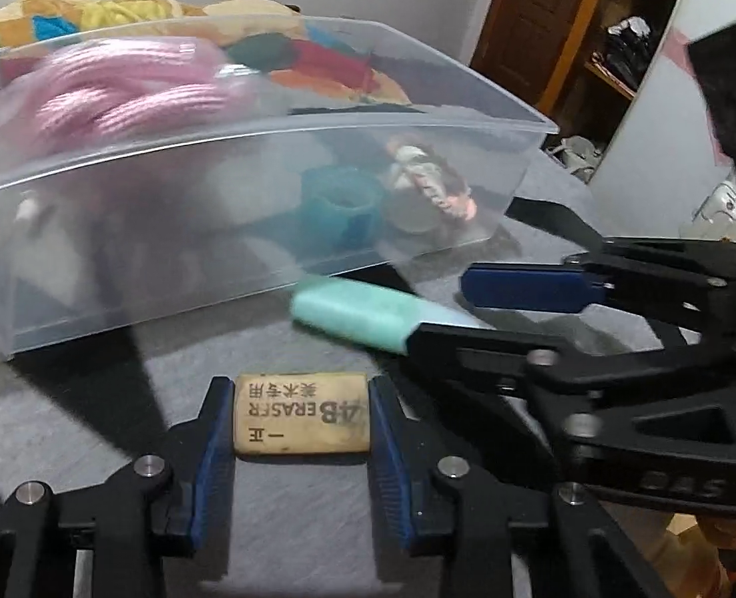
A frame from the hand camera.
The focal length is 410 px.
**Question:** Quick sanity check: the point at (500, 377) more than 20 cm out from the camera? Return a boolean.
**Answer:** False

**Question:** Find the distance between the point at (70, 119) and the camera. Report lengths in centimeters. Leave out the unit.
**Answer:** 7.1

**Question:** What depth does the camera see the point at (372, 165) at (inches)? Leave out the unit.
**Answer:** 5.1

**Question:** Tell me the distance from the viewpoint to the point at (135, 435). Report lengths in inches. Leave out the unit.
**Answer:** 4.2

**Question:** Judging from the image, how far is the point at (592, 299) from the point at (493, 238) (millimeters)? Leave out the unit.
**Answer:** 86

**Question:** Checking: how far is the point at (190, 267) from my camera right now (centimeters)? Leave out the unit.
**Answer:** 12.4

